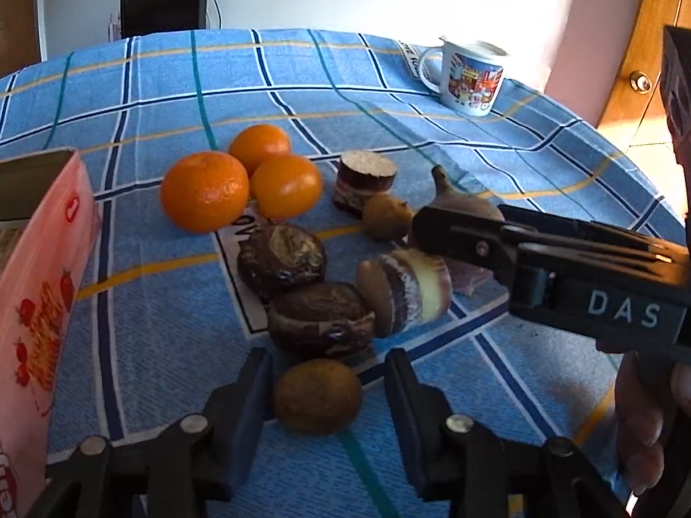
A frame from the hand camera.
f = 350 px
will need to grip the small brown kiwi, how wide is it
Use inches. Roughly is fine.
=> 1
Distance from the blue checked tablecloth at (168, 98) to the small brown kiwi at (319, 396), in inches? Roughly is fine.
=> 13
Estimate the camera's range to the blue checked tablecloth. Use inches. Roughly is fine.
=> 11
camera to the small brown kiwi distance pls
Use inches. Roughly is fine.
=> 4
